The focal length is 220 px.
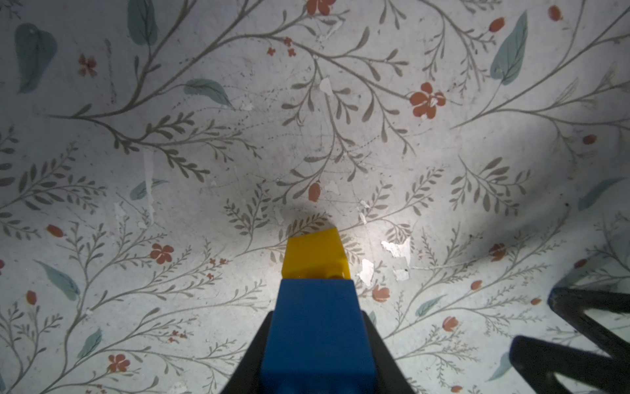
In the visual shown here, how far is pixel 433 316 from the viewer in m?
0.156

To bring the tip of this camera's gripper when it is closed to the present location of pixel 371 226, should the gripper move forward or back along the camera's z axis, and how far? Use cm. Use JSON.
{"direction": "forward", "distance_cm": 4.5}

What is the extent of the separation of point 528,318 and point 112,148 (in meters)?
0.291

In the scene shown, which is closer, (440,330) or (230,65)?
(230,65)

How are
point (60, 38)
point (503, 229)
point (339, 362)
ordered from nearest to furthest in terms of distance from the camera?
point (339, 362) → point (60, 38) → point (503, 229)

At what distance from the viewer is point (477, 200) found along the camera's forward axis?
139mm

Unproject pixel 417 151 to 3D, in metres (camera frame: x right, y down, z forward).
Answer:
(0.061, -0.025, 0.131)

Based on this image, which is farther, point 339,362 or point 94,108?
point 94,108

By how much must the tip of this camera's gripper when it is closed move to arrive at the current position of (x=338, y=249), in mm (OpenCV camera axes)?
(12, -25, 19)

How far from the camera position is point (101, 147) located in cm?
12.4

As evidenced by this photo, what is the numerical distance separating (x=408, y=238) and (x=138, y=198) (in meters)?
0.167

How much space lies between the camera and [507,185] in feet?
0.451

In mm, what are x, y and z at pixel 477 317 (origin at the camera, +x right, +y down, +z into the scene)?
(116, 81, 158)

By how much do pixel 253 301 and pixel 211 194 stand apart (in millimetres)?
72

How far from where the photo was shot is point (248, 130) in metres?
0.125

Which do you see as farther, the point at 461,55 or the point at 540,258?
the point at 540,258

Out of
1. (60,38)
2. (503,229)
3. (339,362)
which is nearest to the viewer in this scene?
(339,362)

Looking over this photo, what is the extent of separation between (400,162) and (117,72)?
0.161 meters

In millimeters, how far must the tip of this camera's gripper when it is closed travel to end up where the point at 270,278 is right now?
57

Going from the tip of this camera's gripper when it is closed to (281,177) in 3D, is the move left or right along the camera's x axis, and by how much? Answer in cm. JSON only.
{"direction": "left", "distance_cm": 2.0}

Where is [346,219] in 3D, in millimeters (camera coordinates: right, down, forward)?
(20, 13, 138)

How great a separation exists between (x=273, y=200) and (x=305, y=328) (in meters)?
0.075

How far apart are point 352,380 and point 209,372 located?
14.9 centimetres

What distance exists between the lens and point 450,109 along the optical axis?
0.415ft

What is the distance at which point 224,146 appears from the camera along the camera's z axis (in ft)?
0.414

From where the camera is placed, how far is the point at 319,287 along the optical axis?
0.091m

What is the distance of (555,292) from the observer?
0.154 meters
